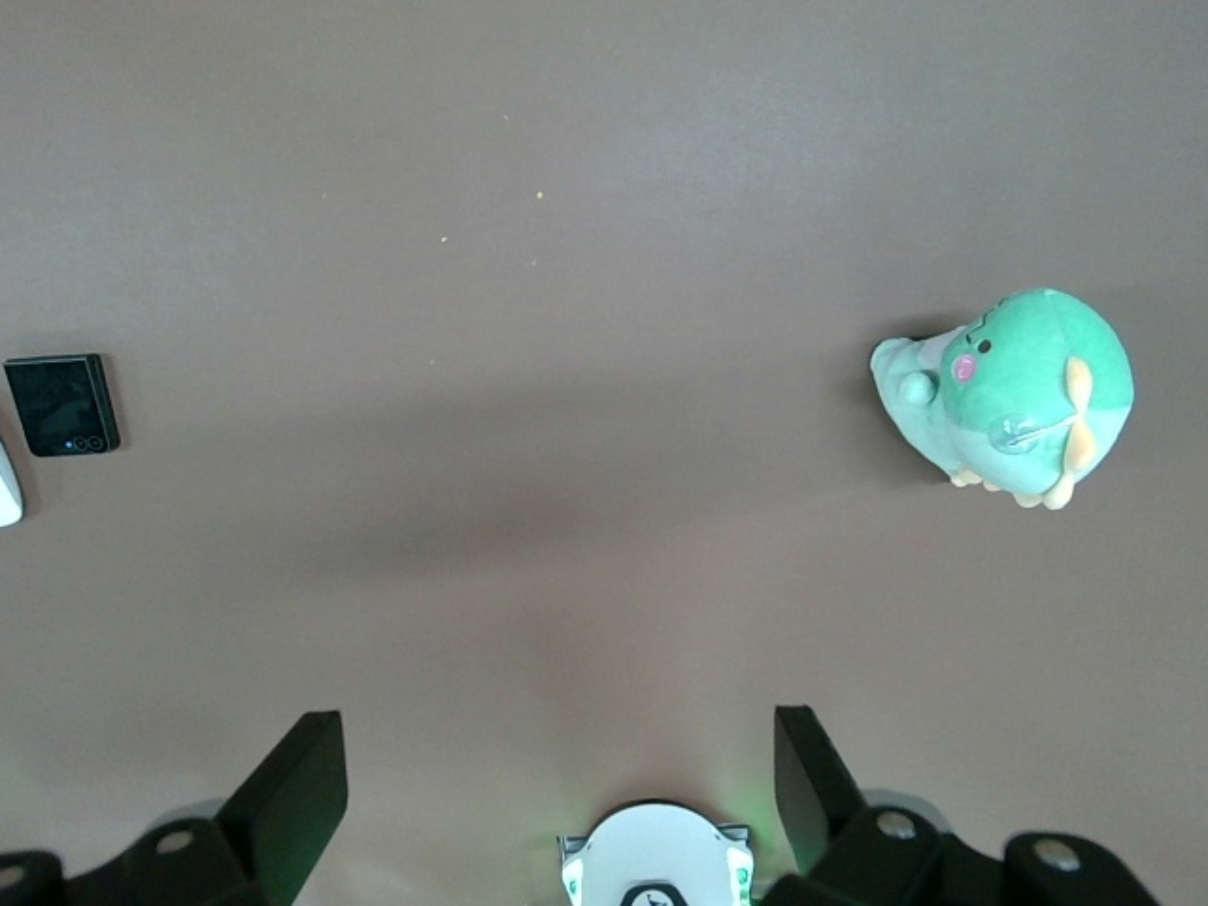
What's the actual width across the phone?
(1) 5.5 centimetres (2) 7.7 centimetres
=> 2
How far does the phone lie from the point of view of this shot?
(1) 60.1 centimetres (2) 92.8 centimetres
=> 1
